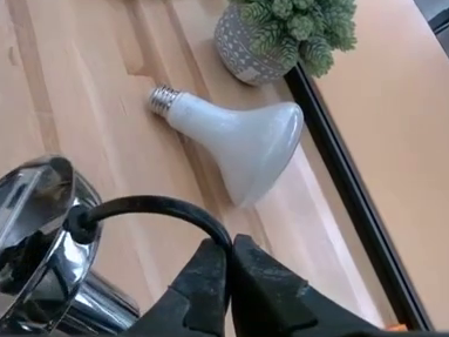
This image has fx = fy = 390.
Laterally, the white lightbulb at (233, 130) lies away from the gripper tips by 2.1 cm right.
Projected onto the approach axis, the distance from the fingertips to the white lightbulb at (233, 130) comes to 19.7 cm.
